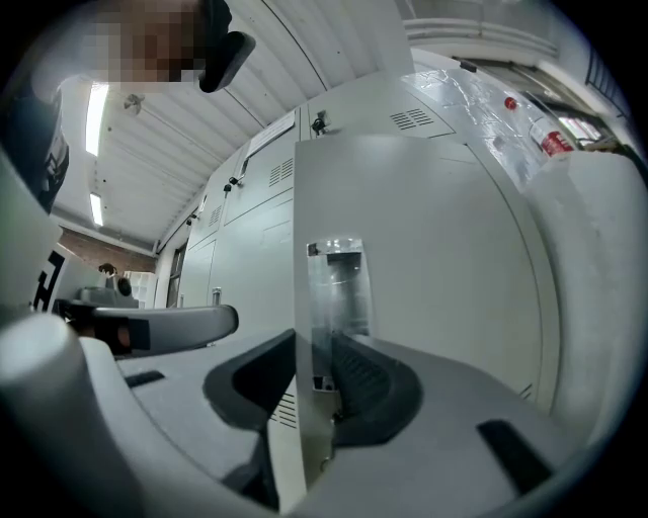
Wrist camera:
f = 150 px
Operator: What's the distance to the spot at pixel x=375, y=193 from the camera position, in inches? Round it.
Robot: around 5 in
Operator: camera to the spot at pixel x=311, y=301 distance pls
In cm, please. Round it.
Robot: around 11 cm
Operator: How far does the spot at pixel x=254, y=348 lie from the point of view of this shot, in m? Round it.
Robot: around 0.07 m
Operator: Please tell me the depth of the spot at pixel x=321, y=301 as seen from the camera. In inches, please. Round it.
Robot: around 4 in
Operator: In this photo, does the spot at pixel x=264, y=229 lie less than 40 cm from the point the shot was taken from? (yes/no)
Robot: yes
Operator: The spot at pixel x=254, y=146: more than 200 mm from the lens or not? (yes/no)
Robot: yes
